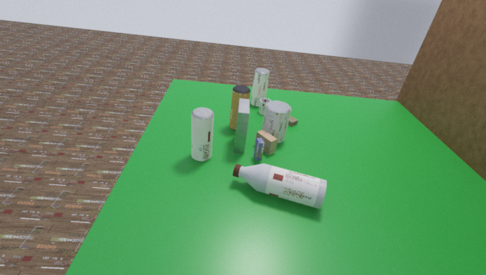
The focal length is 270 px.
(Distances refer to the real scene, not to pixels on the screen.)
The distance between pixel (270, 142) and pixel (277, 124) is 6.4cm.
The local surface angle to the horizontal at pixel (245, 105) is 0°.
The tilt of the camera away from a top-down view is 57°.
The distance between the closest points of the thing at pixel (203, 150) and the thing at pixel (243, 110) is 6.2cm.
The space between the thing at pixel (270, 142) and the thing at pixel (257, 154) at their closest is 2.6cm.
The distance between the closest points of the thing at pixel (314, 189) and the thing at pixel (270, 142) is 10.4cm.
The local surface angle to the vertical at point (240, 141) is 0°.
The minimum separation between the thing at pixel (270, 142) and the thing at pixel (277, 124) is 1.0cm.
